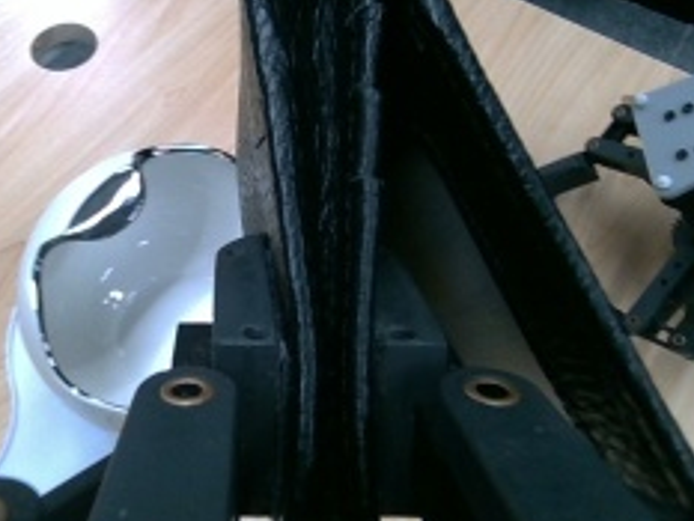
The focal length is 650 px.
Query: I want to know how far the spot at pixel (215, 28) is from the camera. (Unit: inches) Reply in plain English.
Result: Approximately 18.7 in.
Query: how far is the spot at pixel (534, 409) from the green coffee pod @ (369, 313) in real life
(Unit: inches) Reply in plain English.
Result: I'd need a view that shows the green coffee pod, and this one doesn't.
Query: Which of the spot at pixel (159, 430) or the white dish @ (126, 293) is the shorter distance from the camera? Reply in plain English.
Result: Looks like the spot at pixel (159, 430).
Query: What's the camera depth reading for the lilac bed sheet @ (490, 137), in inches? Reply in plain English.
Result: No lilac bed sheet in view, so I can't say.
